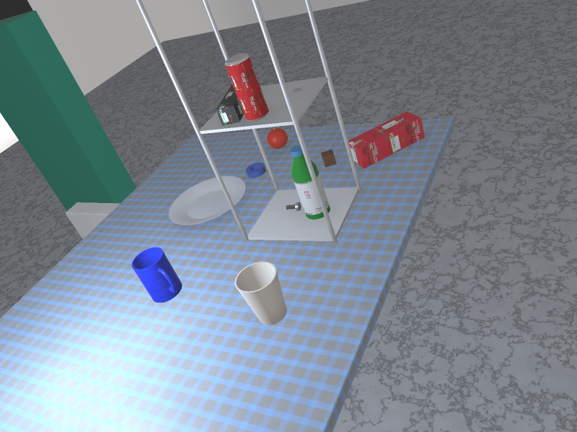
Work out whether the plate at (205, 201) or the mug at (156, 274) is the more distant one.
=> The plate sits farther back.
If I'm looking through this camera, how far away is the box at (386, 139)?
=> Roughly 4.7ft.
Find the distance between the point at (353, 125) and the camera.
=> The point at (353, 125) sits about 5.5ft away.
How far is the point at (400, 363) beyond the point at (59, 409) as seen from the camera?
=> The point at (400, 363) sits 2.3ft further back.
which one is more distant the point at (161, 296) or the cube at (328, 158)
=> The cube at (328, 158), I'd say.
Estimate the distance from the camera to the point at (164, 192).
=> That's 5.6ft.
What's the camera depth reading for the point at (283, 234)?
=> 4.3ft from the camera.
